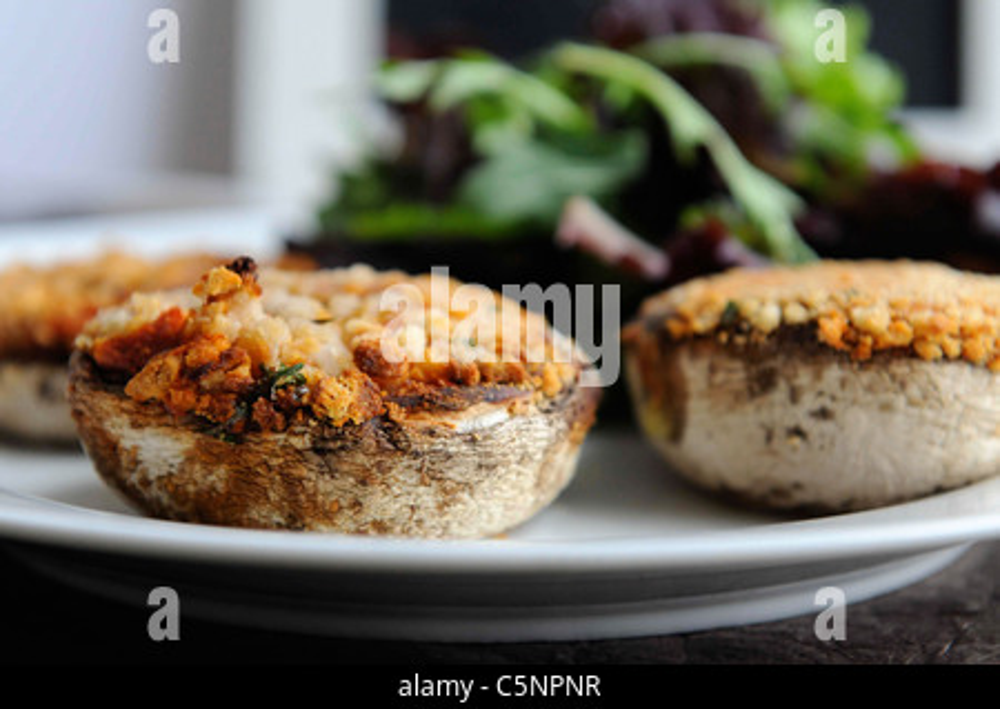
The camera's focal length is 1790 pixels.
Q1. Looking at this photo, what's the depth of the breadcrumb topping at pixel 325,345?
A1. around 0.21 m

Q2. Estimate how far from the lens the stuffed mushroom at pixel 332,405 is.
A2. around 0.20 m

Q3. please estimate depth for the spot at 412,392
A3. around 0.21 m

